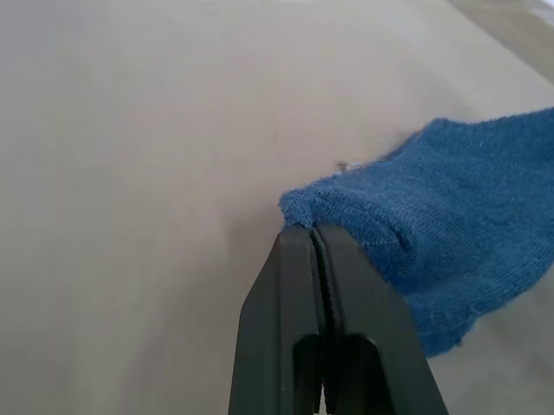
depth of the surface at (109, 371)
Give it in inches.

3.5 in.

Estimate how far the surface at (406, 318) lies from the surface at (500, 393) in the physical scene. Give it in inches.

2.9 in.

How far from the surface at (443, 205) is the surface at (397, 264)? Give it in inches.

1.8 in.

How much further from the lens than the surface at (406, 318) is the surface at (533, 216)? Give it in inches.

2.9 in.

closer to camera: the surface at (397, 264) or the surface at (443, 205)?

The surface at (397, 264).

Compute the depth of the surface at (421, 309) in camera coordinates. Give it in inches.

3.7 in.

